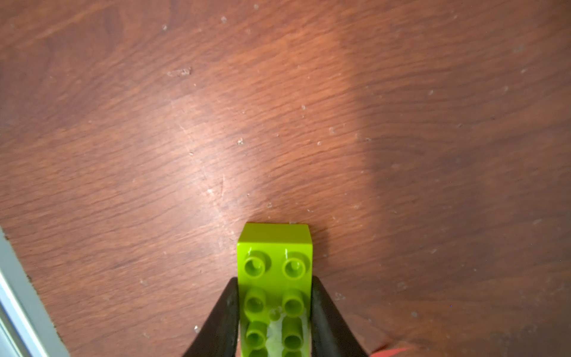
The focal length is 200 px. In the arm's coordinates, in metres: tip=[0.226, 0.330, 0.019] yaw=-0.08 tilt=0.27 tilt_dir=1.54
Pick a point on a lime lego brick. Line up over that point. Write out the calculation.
Lime lego brick: pixel (274, 247)
Where the gripper would land: (276, 289)
Error right in the image ≈ -0.001 m
Error up in the image ≈ 0.024 m
Image right, in the arm's axes = (cos(yaw), sin(yaw)) = (cos(-0.08), sin(-0.08)) = (0.997, -0.080)
Image up, in the arm's axes = (-sin(yaw), cos(yaw)) = (0.080, 0.997)
Move = error right × image right + error up × image up = -0.001 × (0.997, -0.080) + 0.024 × (0.080, 0.997) = (0.001, 0.024) m
Target = tip + move = (0.226, 0.330) + (0.001, 0.024) = (0.227, 0.354) m
Distance to move = √(0.001² + 0.024²) = 0.024 m
Lined up to begin with (within 0.02 m)? 0.024 ≥ 0.02, so no
